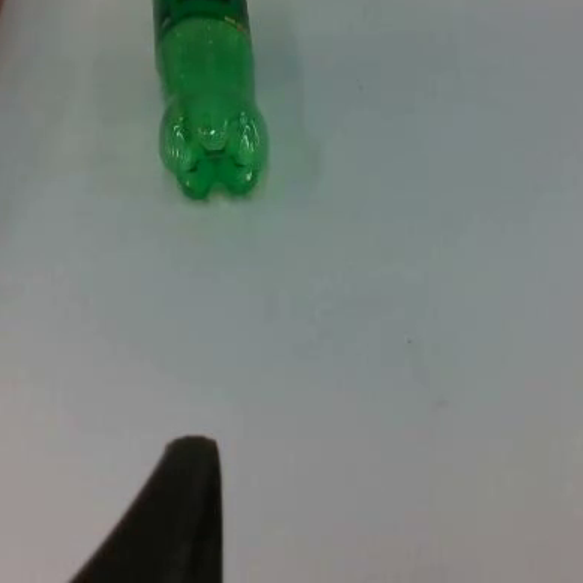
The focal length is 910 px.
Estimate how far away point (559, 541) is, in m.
0.390
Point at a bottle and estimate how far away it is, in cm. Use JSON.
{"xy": [212, 126], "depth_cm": 49.9}
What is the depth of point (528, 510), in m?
0.399
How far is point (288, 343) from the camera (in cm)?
46.0
